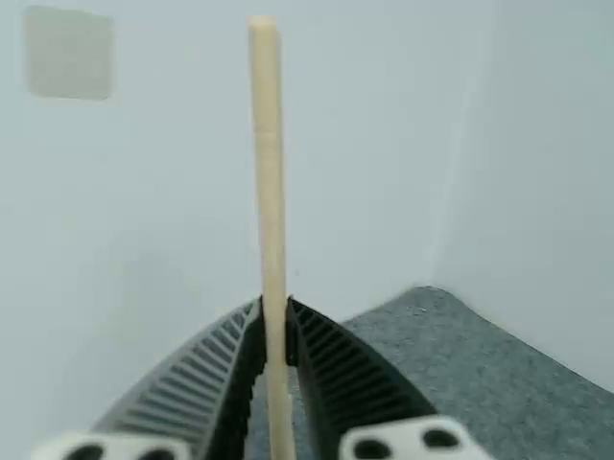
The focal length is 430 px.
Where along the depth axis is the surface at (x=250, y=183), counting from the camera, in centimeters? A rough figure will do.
Somewhere near 44 centimeters.
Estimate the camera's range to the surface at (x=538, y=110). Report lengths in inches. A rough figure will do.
The camera is 22 inches from the surface at (x=538, y=110).
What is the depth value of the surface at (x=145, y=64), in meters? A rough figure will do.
I'd estimate 0.34 meters.
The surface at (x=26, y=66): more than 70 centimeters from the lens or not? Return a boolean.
false
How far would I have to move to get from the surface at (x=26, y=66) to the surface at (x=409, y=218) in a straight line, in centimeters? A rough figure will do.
Estimated: 50 centimeters.
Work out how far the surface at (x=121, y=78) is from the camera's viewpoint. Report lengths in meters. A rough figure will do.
Around 0.33 meters.
